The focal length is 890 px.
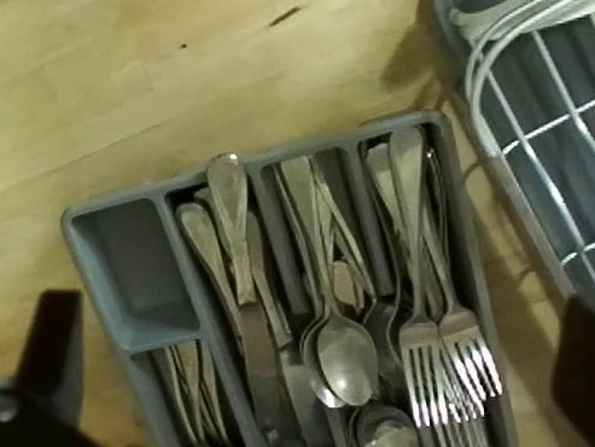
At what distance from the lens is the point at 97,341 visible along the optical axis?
0.667 meters

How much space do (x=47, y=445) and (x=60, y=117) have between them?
51.1cm

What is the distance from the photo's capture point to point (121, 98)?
0.584 meters

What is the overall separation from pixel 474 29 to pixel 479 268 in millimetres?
164

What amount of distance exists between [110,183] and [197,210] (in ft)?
0.244

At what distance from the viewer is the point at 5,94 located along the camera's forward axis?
57.9 centimetres

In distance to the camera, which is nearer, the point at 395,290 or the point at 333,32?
the point at 333,32

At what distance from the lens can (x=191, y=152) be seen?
60.4 centimetres

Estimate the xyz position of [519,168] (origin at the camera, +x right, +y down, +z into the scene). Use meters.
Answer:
(0.134, -0.034, 0.577)

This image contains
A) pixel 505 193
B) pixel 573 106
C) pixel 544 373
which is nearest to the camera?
pixel 573 106

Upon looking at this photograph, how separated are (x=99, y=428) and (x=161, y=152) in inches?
9.86

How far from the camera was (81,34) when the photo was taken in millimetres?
563

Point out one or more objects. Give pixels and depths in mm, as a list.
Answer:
- grey cutlery tray (130,266): 633 mm

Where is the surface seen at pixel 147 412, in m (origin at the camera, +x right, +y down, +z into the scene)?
(-0.111, 0.140, 0.648)

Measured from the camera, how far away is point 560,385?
0.168 m

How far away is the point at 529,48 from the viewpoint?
548 millimetres

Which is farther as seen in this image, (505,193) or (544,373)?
(544,373)

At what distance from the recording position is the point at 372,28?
572 millimetres
